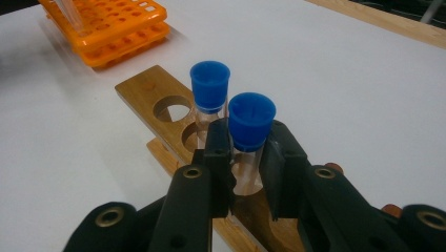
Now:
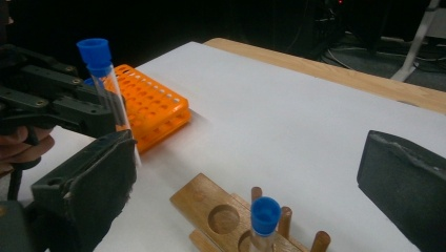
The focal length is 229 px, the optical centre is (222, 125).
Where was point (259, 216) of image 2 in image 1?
[199, 79]
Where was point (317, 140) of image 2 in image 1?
[306, 67]
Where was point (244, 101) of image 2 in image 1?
[233, 23]
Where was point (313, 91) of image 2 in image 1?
[313, 19]
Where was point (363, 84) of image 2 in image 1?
[370, 19]
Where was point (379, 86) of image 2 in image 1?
[387, 23]
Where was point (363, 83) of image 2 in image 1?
[370, 18]
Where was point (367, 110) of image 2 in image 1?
[368, 42]
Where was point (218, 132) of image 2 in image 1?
[198, 52]
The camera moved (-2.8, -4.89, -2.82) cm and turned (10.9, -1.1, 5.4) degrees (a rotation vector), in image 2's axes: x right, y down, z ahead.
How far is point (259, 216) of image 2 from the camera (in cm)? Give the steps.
Match in image 1: (199, 79)
Lens distortion: small
With the camera's turn undone = (199, 79) rotated by (-10.9, 1.1, -5.4) degrees = (202, 125)
Disparity in y = 125 − 216 = -91 px
Pixels from centre = 125 − 125 = 0 px
Depth = (focal length × move down − pixels from centre × move ahead) ÷ disparity = (229 × (-4.89) − 0 × (-2.82)) ÷ (-91) = (-1119.81 − 0) ÷ (-91) = -1119.81 ÷ (-91) = 12.3 cm
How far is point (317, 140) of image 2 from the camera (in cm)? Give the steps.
Match in image 1: (306, 67)
Lens distortion: small
With the camera's turn undone = (306, 67) rotated by (-10.9, 1.1, -5.4) degrees = (305, 104)
Disparity in y = 104 − 140 = -36 px
Pixels from centre = 104 − 125 = -21 px
Depth = (focal length × move down − pixels from centre × move ahead) ÷ disparity = (229 × (-4.89) − (-21) × (-2.82)) ÷ (-36) = (-1119.81 − 59.22) ÷ (-36) = -1179.03 ÷ (-36) = 32.8 cm
